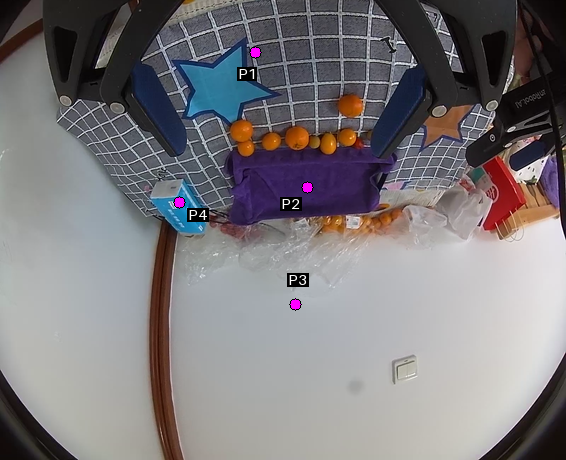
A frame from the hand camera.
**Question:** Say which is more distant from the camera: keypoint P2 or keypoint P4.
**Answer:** keypoint P2

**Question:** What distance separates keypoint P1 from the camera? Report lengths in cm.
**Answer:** 24.2 centimetres

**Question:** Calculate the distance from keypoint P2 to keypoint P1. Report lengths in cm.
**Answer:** 33.4 centimetres

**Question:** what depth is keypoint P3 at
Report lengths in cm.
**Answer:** 63.7 centimetres

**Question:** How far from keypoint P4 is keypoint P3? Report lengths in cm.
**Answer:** 44.7 centimetres

